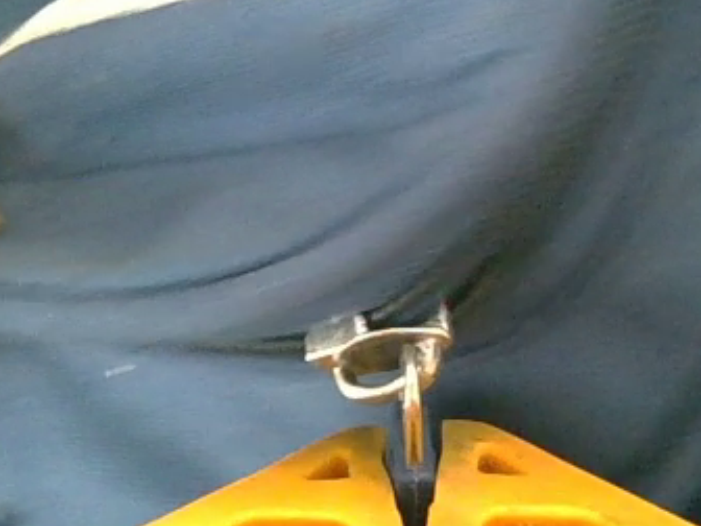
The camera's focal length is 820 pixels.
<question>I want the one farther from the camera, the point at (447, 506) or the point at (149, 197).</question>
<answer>The point at (149, 197).</answer>
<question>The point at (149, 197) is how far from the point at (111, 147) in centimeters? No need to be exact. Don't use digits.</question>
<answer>One centimetre.</answer>
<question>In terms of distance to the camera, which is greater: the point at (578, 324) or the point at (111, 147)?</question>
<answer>The point at (111, 147).</answer>
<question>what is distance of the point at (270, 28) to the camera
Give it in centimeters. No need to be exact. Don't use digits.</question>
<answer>Ten centimetres.</answer>
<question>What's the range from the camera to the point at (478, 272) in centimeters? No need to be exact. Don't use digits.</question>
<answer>Nine centimetres.</answer>
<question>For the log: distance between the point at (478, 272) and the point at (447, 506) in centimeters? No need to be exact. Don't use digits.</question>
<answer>Three centimetres.</answer>
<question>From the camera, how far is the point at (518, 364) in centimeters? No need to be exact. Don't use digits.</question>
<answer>Ten centimetres.</answer>
